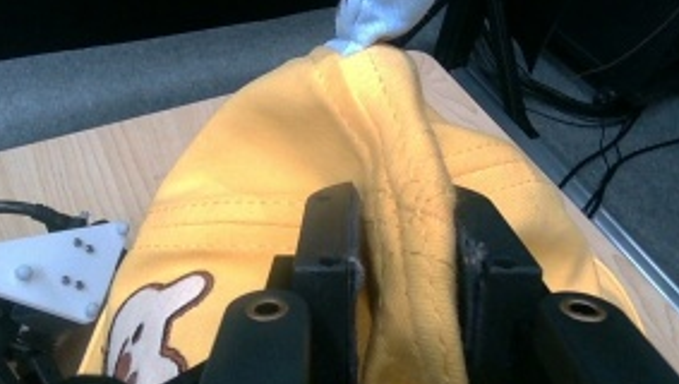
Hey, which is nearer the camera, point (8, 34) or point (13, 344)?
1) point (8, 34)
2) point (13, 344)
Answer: 2
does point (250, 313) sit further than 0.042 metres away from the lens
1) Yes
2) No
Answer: 1
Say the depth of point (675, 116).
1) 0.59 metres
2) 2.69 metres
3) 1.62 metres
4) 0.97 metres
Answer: 3
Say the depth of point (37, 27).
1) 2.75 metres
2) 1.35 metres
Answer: 2
